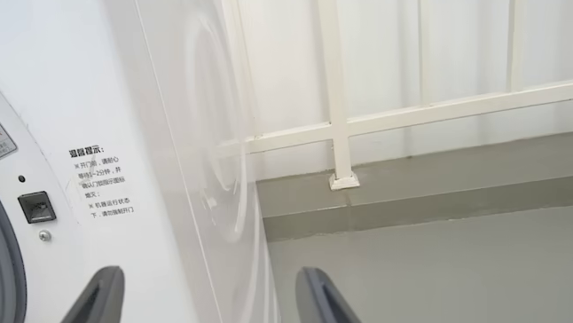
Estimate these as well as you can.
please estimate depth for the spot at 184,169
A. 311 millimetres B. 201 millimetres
A
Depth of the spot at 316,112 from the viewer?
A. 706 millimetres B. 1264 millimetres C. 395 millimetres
B
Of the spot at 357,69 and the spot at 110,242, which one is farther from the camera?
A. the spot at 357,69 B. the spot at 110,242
A
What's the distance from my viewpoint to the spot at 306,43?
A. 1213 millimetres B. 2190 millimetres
A
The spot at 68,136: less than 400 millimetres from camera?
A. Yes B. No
A
